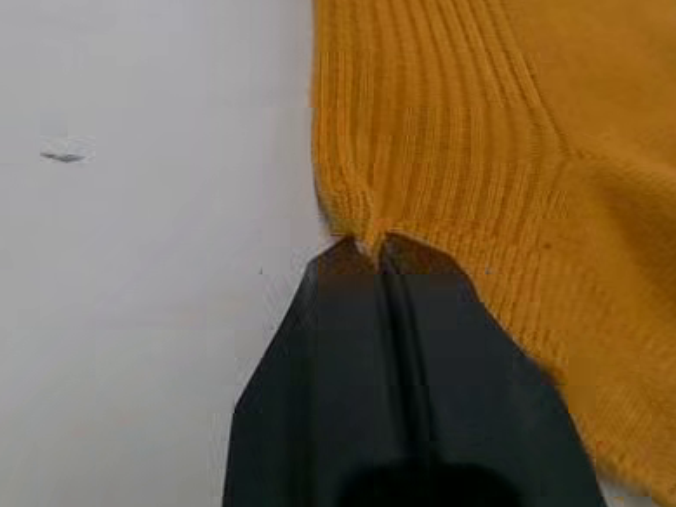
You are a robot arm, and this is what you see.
Q1. What is the true 3D distance from the point at x=577, y=118 to the point at x=256, y=73? I need it in m.
A1. roughly 0.054 meters

Q2. What's the distance from my viewpoint to the point at x=616, y=46? I need it in m.
A2. 0.122 meters from the camera.

Q3. the depth at the point at x=577, y=118? I need it in m.
A3. I'd estimate 0.113 meters.

Q4. What's the distance to the point at x=256, y=73 from the camera position? I need it in m.
A4. The point at x=256, y=73 sits about 0.110 meters away.

Q5. Need depth of the point at x=400, y=16 from the camera. I need it in m.
A5. 0.117 meters or so.

